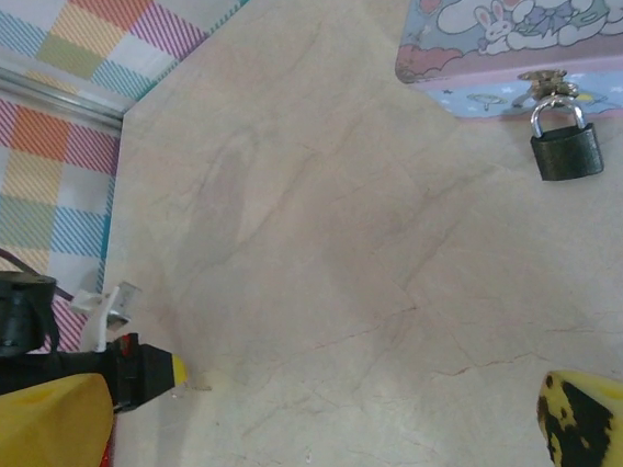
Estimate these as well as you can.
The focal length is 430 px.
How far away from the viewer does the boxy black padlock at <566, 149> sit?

Somewhere near 234 mm.

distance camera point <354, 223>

I'd estimate 367 mm.

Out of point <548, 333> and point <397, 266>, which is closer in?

Point <548, 333>, by the look of it.

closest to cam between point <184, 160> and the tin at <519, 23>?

Closer: the tin at <519, 23>

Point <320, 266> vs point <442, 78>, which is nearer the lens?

The nearer one is point <442, 78>.

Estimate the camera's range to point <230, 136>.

Roughly 538 mm.

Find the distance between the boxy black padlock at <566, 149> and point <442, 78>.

approx 79 mm

